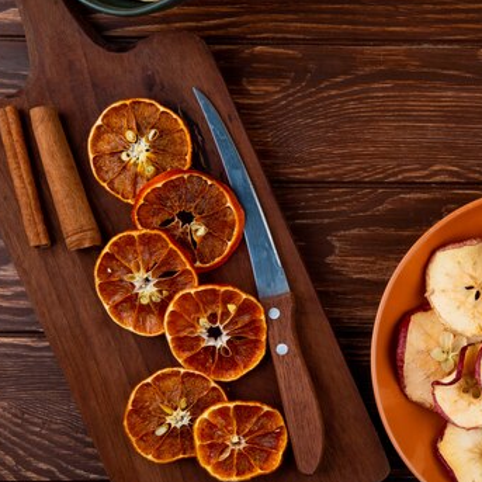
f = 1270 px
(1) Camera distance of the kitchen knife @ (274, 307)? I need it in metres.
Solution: Roughly 0.693 m from the viewpoint.
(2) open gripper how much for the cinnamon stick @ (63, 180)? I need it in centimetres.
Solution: About 1.7 cm, judging by the image.
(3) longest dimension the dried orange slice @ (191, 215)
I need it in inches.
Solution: It's about 2.3 in long.
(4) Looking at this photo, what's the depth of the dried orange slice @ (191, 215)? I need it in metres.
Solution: 0.689 m or so.
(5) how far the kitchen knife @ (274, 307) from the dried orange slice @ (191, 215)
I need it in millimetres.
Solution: Around 67 mm.
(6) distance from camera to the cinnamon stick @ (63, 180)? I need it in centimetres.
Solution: It's about 69.1 cm away.
